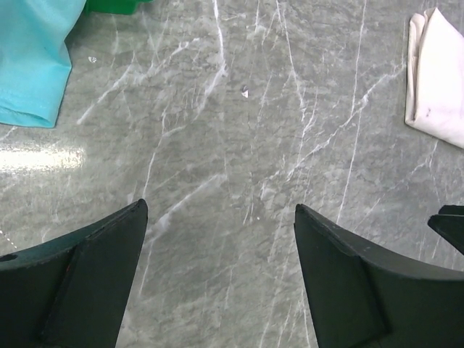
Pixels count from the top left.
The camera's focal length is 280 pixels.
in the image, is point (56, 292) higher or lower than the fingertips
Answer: lower
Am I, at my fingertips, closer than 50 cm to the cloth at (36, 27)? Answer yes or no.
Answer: yes
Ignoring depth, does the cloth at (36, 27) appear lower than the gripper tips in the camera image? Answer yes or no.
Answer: no
